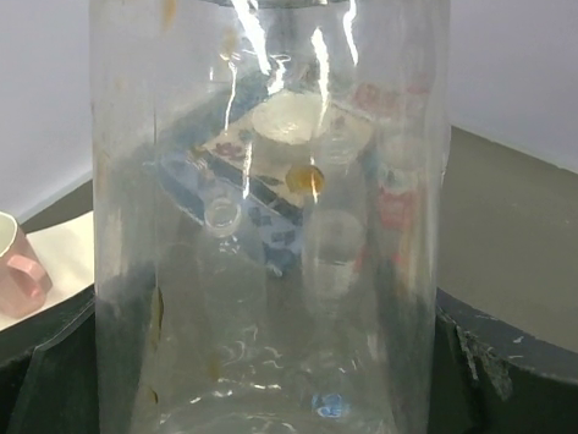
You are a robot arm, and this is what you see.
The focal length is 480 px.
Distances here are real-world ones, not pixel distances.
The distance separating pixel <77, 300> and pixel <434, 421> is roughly 8.3 centimeters.
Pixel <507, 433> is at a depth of 7.0 centimeters.
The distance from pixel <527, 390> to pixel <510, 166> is 69.9 centimeters.
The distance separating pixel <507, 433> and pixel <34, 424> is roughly 7.2 centimeters.
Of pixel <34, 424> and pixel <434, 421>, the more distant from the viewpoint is pixel <434, 421>.
